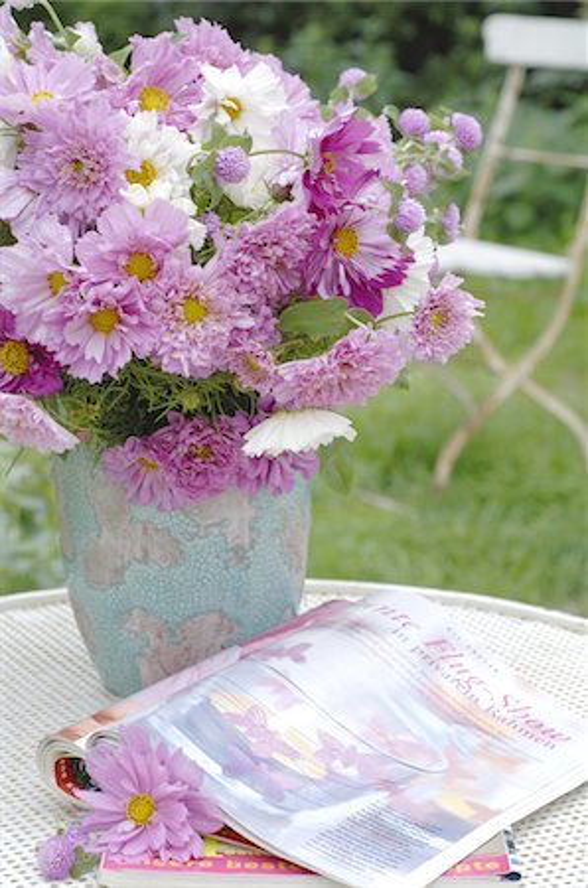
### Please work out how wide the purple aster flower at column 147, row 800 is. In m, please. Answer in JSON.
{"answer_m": 0.08}

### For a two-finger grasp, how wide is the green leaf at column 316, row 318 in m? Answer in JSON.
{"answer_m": 0.02}

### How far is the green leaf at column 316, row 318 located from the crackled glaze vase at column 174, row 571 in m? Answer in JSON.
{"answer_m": 0.21}

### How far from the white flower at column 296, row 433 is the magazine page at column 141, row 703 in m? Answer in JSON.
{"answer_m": 0.20}

